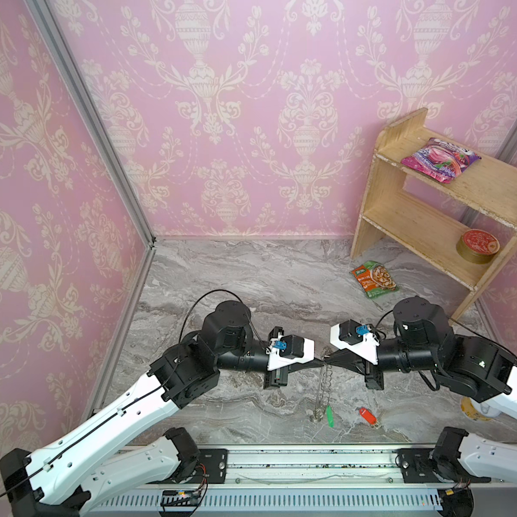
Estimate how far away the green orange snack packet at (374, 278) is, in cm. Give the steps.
Physical span ≈ 14.4 cm
Edges: (363, 262), (385, 295)
Span in pixels = sqrt((385 - 363)^2 + (295 - 262)^2) = 40 px
Focal length ≈ 320 px
Distance from the camera = focal length * physical span / span in pixels = 320 * 14.4 / 40 = 115.2 cm
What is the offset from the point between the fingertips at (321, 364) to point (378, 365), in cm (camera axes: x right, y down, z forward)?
9.1, -1.2, -4.7
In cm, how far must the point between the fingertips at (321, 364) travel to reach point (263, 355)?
11.9
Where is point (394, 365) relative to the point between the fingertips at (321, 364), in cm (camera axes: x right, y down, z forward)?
11.5, -1.6, -5.9
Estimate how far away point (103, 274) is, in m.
0.97
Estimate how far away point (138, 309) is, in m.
1.04
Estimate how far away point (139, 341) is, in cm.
96.4
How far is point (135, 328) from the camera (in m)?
0.99
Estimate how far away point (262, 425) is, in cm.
80.9
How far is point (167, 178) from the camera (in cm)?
107.2
